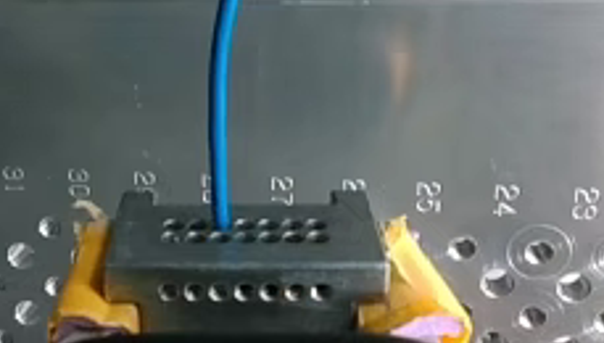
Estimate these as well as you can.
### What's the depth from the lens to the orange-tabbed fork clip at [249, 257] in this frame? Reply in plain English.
It's 0.11 m away.

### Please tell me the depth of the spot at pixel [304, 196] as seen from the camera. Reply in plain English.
0.22 m or so.

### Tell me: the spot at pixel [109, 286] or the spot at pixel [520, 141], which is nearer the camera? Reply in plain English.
Going with the spot at pixel [109, 286].

